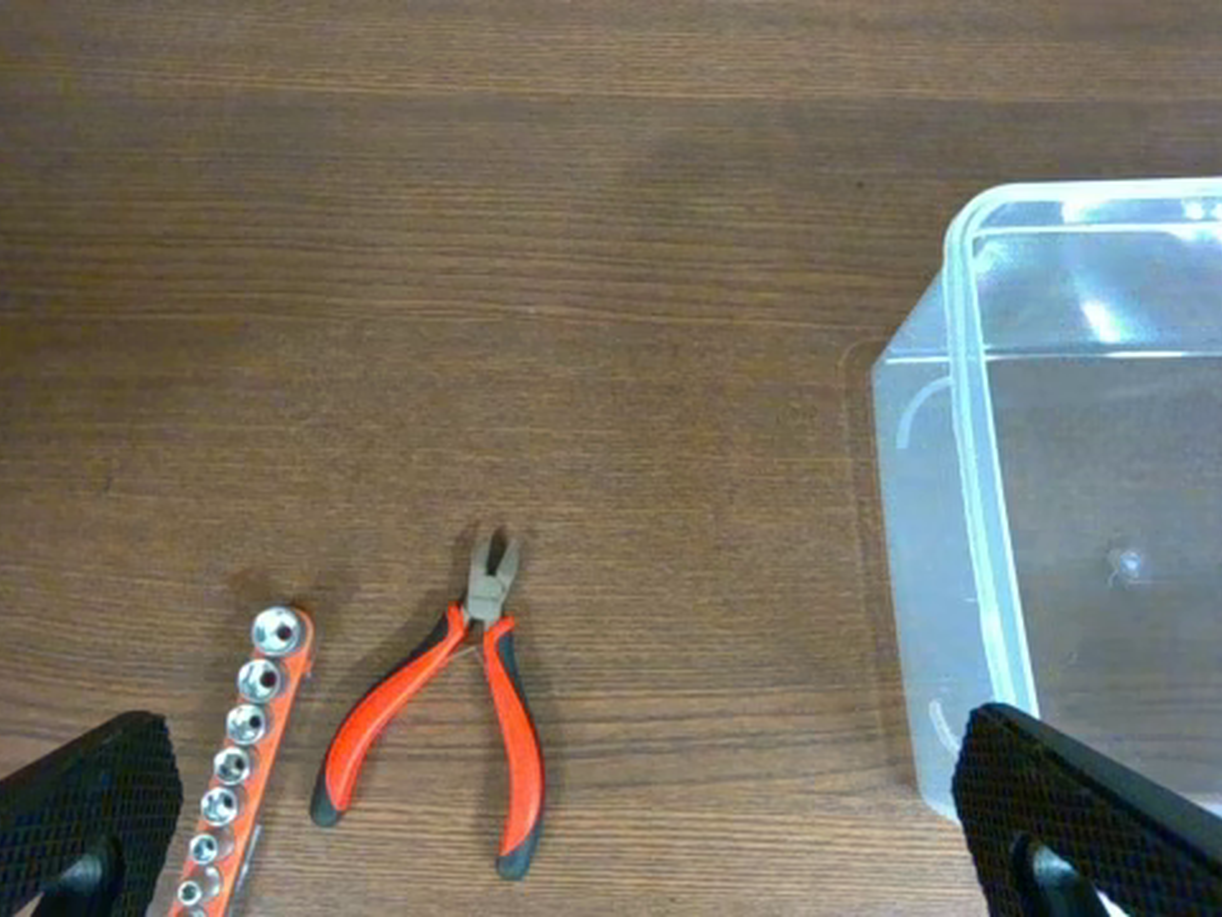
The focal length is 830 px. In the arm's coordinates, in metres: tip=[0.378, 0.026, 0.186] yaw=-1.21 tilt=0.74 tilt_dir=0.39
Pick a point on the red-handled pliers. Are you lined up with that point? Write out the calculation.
Red-handled pliers: pixel (477, 610)
Going straight down, the gripper lands at: (581, 720)
Offset right in the image: about -0.036 m
Offset up in the image: about 0.036 m
Image right, in the arm's axes = (cos(yaw), sin(yaw)) = (cos(-1.21), sin(-1.21)) = (0.353, -0.936)
Image up, in the arm's axes = (-sin(yaw), cos(yaw)) = (0.936, 0.353)
Move = offset right * image right + offset up * image up = -0.036 * (0.353, -0.936) + 0.036 * (0.936, 0.353) = (0.021, 0.046) m
Goal = tip + move = (0.378, 0.026) + (0.021, 0.046) = (0.399, 0.072) m
Distance to move = sqrt(0.021^2 + 0.046^2) = 0.051 m
Lined up (within 0.02 m)? 0.051 >= 0.02, so no
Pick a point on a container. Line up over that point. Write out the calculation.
Container: pixel (1134, 360)
Going straight down, the gripper lands at: (581, 720)
Offset right in the image: about 0.210 m
Offset up in the image: about 0.132 m
Image right, in the arm's axes = (cos(yaw), sin(yaw)) = (cos(-1.21), sin(-1.21)) = (0.353, -0.936)
Image up, in the arm's axes = (-sin(yaw), cos(yaw)) = (0.936, 0.353)
Move = offset right * image right + offset up * image up = 0.210 * (0.353, -0.936) + 0.132 * (0.936, 0.353) = (0.198, -0.150) m
Goal = tip + move = (0.378, 0.026) + (0.198, -0.150) = (0.576, -0.124) m
Distance to move = sqrt(0.198^2 + (-0.150)^2) = 0.248 m
Lined up to begin with (within 0.02 m)? 0.248 >= 0.02, so no
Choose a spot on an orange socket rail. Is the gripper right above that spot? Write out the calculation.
Orange socket rail: pixel (222, 844)
Going straight down, the gripper lands at: (581, 720)
Offset right in the image: about -0.113 m
Offset up in the image: about -0.039 m
Image right, in the arm's axes = (cos(yaw), sin(yaw)) = (cos(-1.21), sin(-1.21)) = (0.353, -0.936)
Image up, in the arm's axes = (-sin(yaw), cos(yaw)) = (0.936, 0.353)
Move = offset right * image right + offset up * image up = -0.113 * (0.353, -0.936) + (-0.039) * (0.936, 0.353) = (-0.076, 0.092) m
Goal = tip + move = (0.378, 0.026) + (-0.076, 0.092) = (0.302, 0.118) m
Distance to move = sqrt((-0.076)^2 + 0.092^2) = 0.119 m
Lined up (within 0.02 m)? 0.119 >= 0.02, so no
